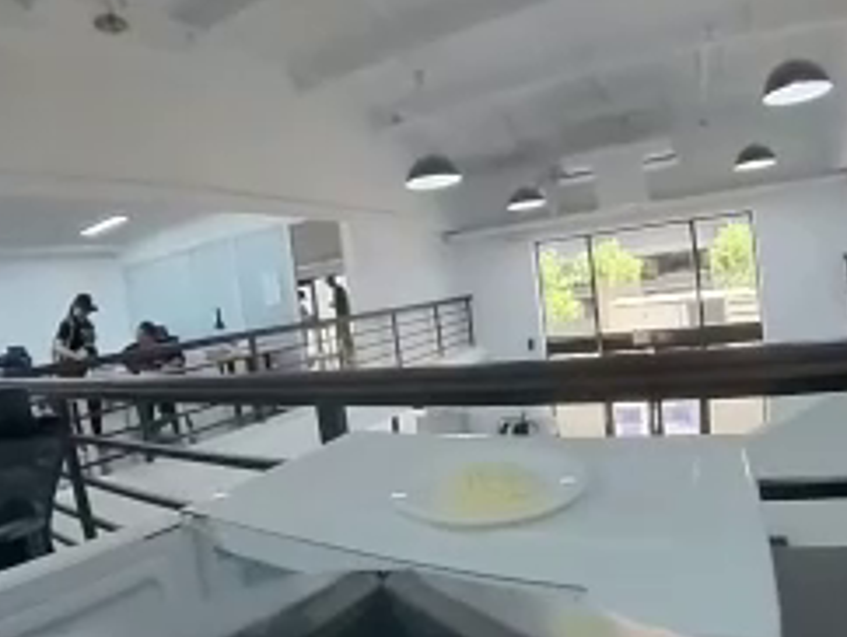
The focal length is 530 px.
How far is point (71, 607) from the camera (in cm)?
33.8
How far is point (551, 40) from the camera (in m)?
4.698
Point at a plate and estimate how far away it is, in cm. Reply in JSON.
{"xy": [505, 488], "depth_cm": 38.7}
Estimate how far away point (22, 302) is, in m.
5.226
